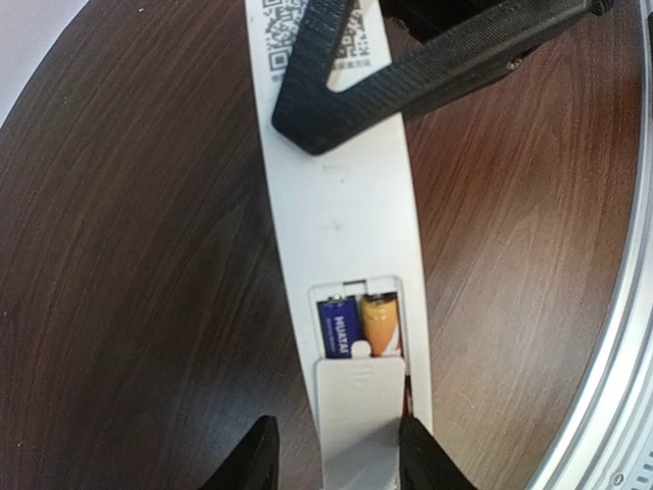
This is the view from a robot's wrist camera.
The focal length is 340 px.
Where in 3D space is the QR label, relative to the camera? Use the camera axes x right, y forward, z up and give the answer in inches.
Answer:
-0.5, 2.9, 2.5
